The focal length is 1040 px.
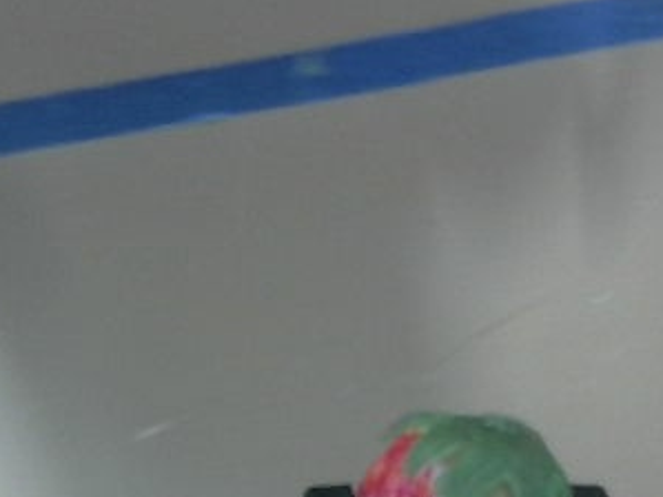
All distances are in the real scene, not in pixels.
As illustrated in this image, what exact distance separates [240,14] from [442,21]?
0.117ft

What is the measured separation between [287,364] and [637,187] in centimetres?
8.1

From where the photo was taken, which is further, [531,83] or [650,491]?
[650,491]

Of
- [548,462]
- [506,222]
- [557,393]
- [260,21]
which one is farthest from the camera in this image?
[557,393]

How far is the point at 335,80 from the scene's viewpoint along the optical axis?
0.625 ft

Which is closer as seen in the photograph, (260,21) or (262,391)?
(260,21)

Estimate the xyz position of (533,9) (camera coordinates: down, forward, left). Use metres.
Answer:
(-0.043, 0.187, -0.036)

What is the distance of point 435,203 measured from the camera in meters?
0.204

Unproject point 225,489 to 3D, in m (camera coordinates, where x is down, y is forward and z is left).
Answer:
(0.055, 0.235, 0.024)

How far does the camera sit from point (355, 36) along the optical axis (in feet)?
0.613

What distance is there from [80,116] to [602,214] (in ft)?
0.336

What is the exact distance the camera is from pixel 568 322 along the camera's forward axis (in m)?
0.220

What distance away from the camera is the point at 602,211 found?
0.207m

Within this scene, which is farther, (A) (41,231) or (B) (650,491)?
(B) (650,491)

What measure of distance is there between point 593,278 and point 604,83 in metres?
0.043

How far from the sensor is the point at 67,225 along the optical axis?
0.658ft

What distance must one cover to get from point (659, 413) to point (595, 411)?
0.051 feet

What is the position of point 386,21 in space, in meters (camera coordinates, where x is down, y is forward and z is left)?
(-0.040, 0.186, -0.010)

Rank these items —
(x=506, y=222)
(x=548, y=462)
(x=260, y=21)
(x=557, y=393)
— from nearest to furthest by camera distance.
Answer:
1. (x=548, y=462)
2. (x=260, y=21)
3. (x=506, y=222)
4. (x=557, y=393)

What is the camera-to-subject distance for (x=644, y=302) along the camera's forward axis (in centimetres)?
21.9

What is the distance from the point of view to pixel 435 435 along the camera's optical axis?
0.137m

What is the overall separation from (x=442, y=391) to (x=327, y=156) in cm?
6.2

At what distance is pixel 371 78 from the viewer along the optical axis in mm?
191
